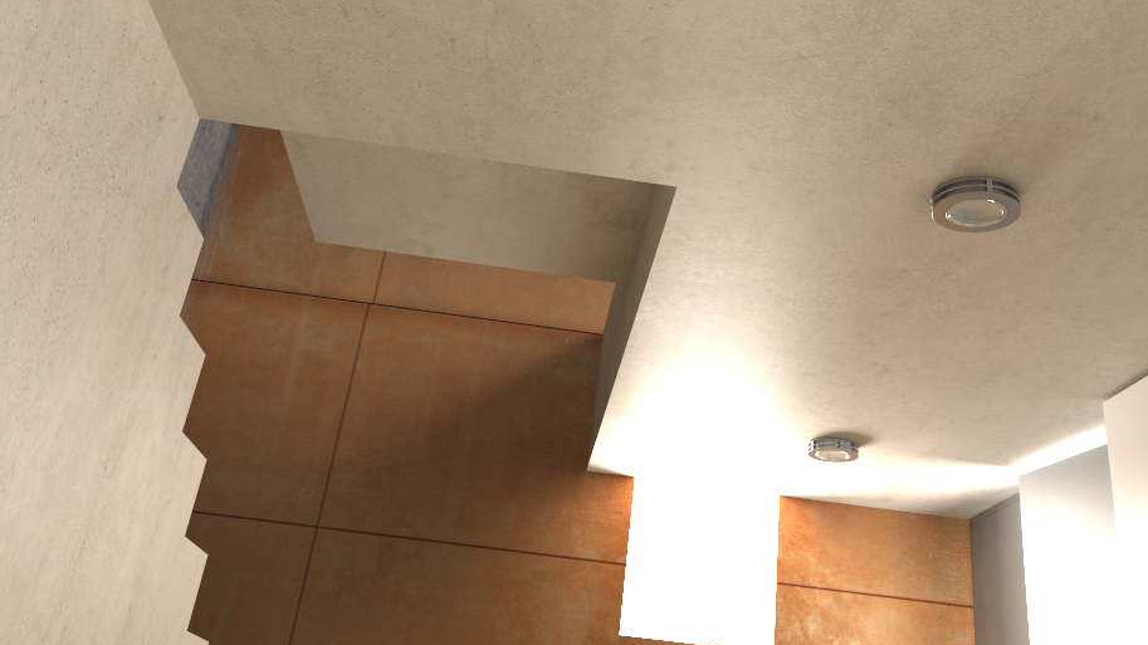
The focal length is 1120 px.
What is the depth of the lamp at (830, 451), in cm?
387.8
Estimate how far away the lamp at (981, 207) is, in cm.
227.0
